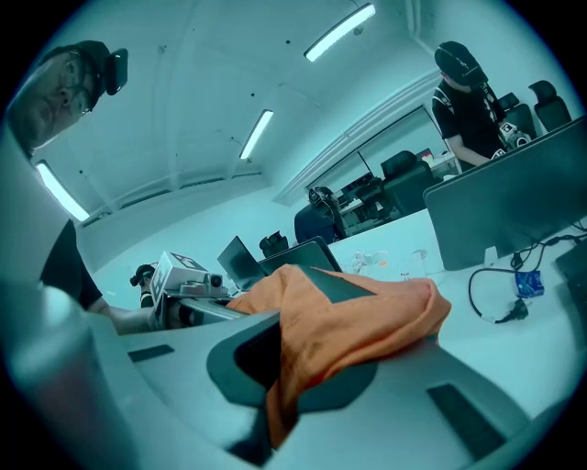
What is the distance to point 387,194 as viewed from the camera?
1.085m

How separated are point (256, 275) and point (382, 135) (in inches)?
138.12

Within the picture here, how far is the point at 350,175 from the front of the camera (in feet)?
10.220

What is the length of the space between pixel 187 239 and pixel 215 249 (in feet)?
2.004

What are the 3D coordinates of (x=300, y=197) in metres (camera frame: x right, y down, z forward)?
(0.113, -1.179, 3.931)

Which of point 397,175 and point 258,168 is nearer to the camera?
point 397,175

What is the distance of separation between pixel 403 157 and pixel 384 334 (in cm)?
147.7

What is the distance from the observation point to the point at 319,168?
310.9cm

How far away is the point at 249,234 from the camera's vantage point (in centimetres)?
313.4

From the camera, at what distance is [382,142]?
2.339 m

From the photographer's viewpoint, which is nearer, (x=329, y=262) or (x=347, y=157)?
(x=329, y=262)

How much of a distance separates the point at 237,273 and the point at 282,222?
9.575 feet

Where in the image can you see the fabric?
(339,330)

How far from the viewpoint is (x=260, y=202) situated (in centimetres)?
362.9

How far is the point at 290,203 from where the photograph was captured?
13.565 ft

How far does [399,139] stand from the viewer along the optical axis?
210.0cm

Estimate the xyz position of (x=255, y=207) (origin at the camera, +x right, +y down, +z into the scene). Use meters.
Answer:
(-1.070, -0.795, 3.488)

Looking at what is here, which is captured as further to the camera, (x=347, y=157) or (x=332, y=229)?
(x=347, y=157)
